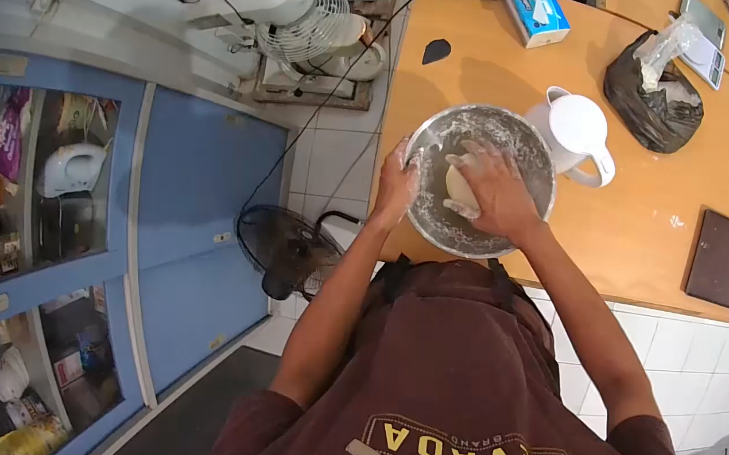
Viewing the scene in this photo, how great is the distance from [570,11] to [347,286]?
2.589 ft

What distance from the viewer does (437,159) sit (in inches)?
23.25

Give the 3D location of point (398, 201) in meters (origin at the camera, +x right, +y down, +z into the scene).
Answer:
(0.047, -0.036, 0.493)

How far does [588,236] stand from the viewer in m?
0.682

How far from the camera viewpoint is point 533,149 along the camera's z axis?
509mm

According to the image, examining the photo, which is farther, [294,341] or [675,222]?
[675,222]

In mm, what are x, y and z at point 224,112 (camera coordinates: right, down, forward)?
(-465, -379, 1046)

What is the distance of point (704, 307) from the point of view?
0.579 m

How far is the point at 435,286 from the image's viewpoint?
0.500 m

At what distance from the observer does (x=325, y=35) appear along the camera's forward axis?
1.064 meters

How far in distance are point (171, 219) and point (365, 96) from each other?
2.987ft

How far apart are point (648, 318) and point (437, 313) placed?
1608mm

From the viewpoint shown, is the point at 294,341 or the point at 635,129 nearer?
the point at 294,341

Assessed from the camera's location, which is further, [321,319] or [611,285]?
[611,285]

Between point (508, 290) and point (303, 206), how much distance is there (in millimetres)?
1199

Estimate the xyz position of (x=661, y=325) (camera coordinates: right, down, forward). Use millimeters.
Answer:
(1417, 438, 1207)

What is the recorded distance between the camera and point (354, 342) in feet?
1.471

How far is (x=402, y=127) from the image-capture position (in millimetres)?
767

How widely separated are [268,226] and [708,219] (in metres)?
1.467

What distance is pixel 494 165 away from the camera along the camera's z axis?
494 millimetres

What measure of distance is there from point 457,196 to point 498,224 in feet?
0.360
